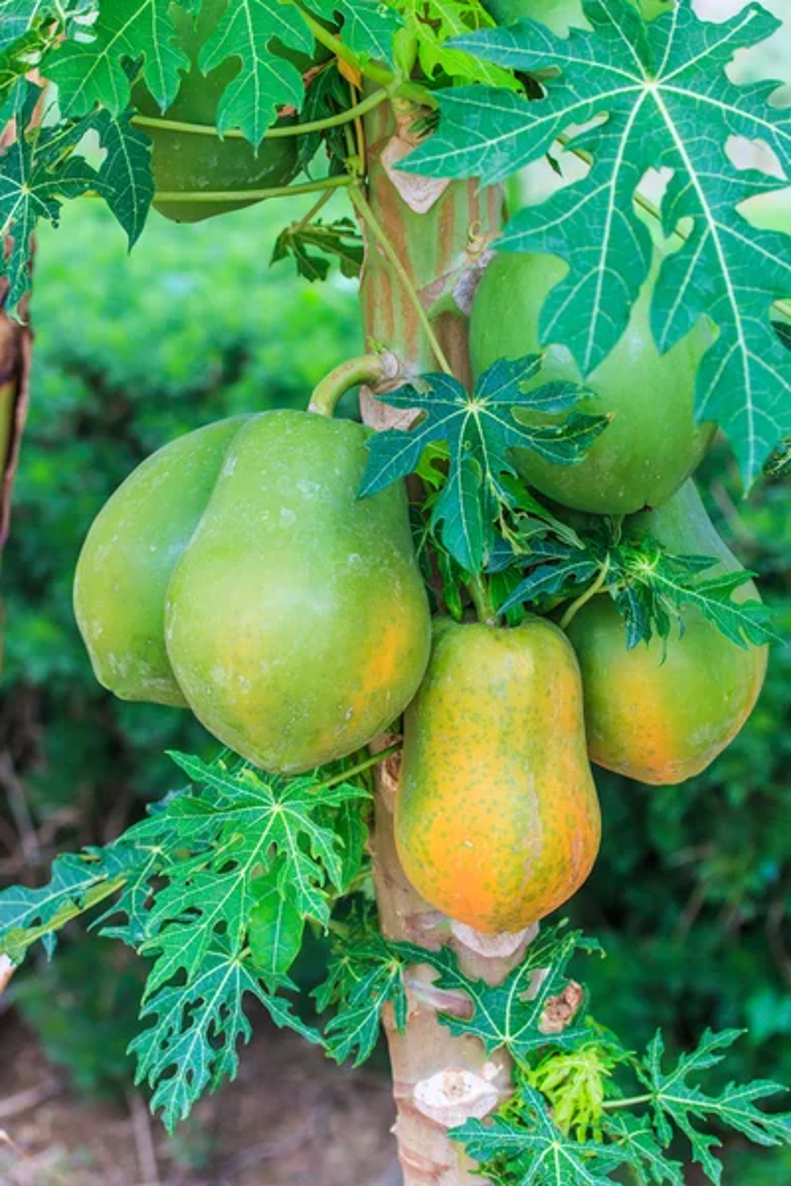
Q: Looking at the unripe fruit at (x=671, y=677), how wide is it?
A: around 10.2 centimetres
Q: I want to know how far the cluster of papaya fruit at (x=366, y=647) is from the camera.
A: around 99.3 centimetres
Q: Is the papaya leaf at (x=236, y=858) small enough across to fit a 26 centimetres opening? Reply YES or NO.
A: YES
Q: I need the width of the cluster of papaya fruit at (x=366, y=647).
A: around 36.2 centimetres
